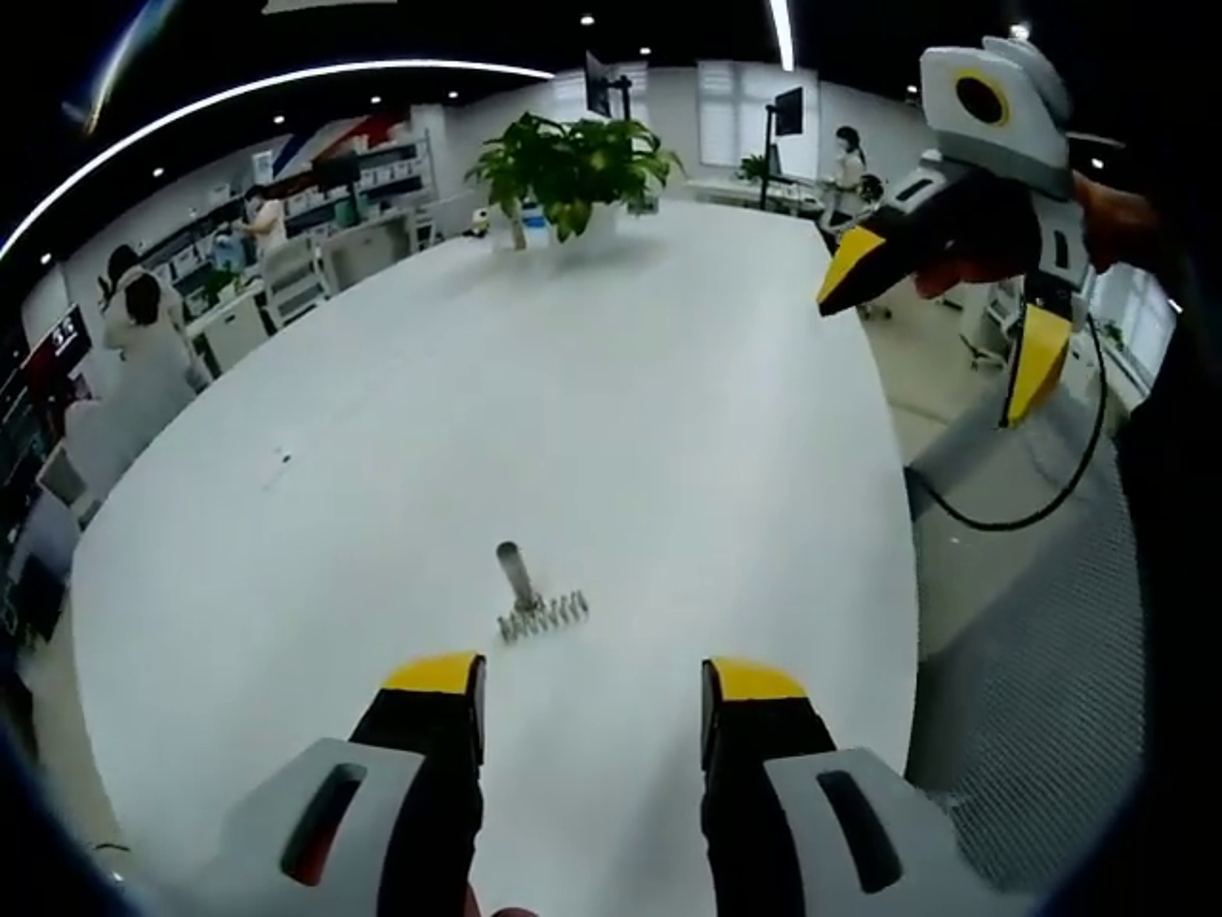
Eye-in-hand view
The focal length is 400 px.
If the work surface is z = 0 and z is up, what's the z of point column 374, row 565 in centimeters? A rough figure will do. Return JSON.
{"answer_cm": 0}
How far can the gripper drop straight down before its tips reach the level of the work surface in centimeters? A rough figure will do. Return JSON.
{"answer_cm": 9}
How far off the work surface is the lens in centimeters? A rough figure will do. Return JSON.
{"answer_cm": 22}
